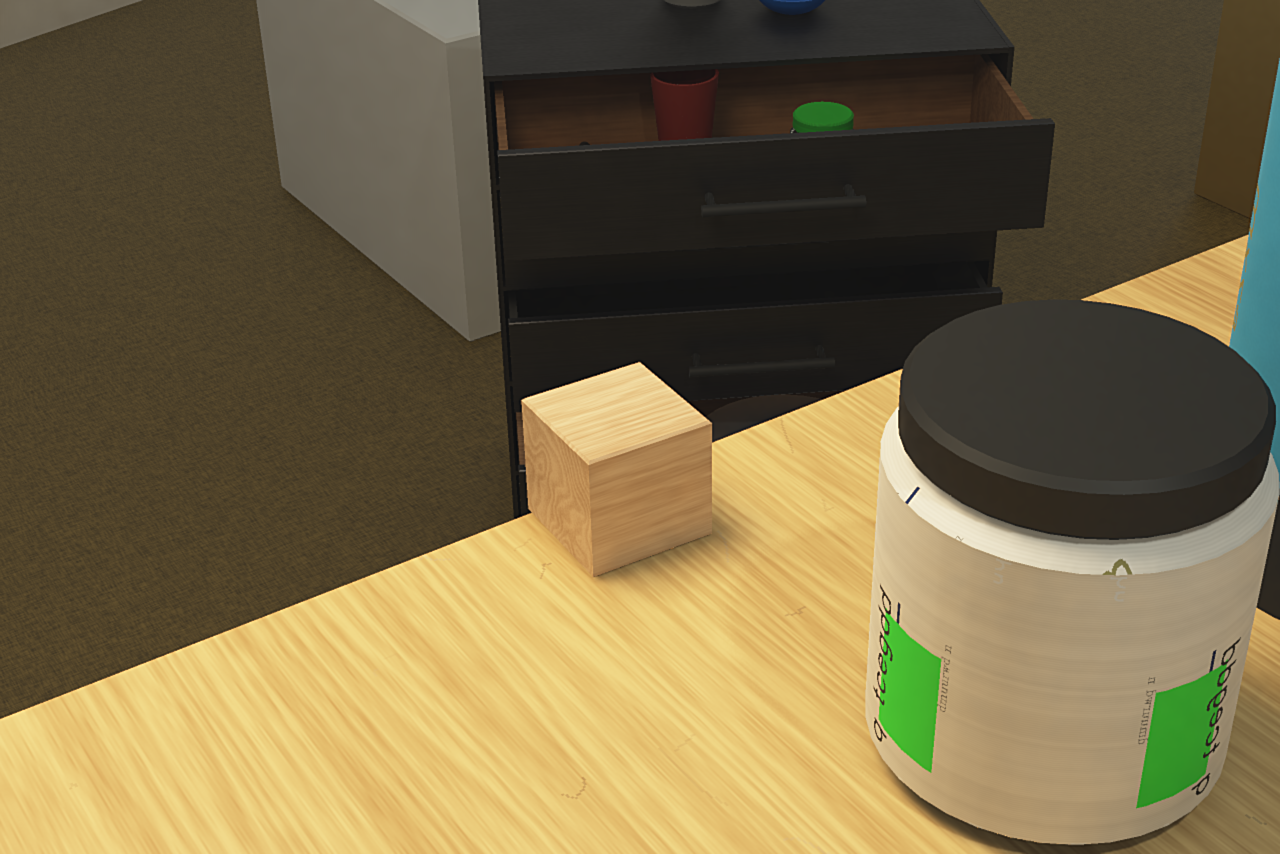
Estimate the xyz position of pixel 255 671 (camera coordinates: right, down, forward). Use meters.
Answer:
(-0.104, 0.066, 0.493)

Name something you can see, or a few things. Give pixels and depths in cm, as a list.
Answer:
- cube [618,467]: 50.9 cm

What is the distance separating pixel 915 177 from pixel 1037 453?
1319 millimetres

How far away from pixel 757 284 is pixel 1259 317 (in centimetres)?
164.1

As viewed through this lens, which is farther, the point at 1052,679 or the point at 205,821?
the point at 205,821

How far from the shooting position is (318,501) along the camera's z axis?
85.68 inches

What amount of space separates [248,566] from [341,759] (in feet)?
5.413

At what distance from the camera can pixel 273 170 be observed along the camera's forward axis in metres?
2.981

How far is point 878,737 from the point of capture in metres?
0.451

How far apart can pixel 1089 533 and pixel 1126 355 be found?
0.186 feet

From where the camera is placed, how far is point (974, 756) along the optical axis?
42.0 cm

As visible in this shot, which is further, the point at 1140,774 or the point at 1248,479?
the point at 1140,774

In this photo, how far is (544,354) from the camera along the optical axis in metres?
1.856

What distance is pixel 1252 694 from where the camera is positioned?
477mm

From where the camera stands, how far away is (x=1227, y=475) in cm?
38.2

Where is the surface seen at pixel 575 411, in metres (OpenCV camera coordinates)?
(-0.019, -0.004, 0.525)

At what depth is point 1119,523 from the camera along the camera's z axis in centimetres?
38.0

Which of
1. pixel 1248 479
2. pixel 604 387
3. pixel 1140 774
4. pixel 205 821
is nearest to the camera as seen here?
pixel 1248 479
